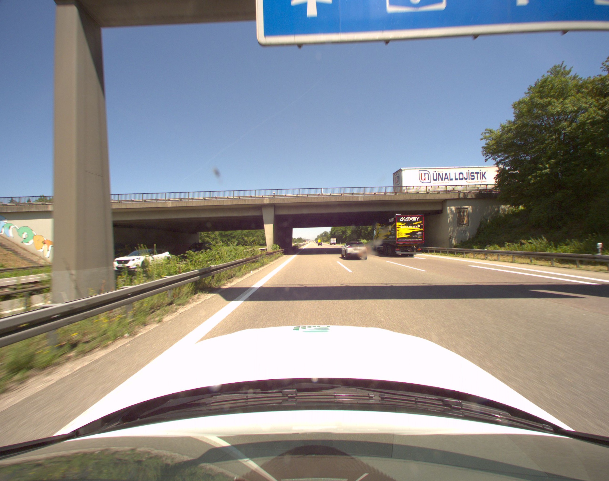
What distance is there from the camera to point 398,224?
20056 millimetres

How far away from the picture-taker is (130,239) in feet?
106

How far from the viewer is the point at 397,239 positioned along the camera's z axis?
2074cm

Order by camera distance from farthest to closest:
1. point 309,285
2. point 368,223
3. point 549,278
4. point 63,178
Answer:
point 368,223 > point 549,278 > point 309,285 > point 63,178

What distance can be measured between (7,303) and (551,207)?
94.0ft

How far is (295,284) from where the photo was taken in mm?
8284

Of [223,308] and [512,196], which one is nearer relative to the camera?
[223,308]

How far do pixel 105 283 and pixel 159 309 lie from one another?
1.34 metres

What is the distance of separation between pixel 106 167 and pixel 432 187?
105 ft

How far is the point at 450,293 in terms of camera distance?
6563 mm

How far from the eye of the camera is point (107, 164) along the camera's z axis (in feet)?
17.1

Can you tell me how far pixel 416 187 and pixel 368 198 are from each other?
7.87 meters

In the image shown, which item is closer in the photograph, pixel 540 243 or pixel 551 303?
pixel 551 303

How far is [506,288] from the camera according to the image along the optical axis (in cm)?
717

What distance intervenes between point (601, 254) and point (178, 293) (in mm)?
20641

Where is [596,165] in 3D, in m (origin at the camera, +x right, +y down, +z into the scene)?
(21.61, -5.43, 17.13)

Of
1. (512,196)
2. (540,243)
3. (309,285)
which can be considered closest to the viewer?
(309,285)

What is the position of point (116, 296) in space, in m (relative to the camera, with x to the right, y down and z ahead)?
(-3.34, 0.99, 3.96)

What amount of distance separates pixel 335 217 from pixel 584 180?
80.5ft

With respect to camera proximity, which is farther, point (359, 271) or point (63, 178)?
point (359, 271)

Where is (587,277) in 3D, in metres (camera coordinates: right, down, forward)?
(11.09, 1.50, 9.06)

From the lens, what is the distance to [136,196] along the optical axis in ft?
80.8

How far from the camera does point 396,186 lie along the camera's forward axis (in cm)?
2628
